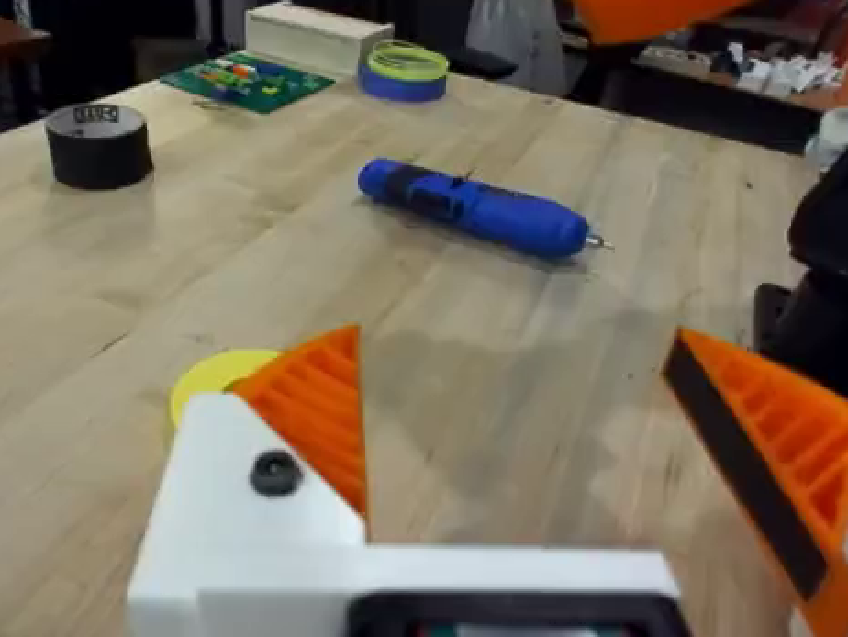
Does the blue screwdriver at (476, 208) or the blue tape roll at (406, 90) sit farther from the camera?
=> The blue tape roll
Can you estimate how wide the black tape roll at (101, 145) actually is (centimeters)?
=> About 8.2 centimeters
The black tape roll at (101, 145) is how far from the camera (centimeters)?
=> About 56.2 centimeters
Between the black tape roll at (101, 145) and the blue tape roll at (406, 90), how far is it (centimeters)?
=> About 41.6 centimeters
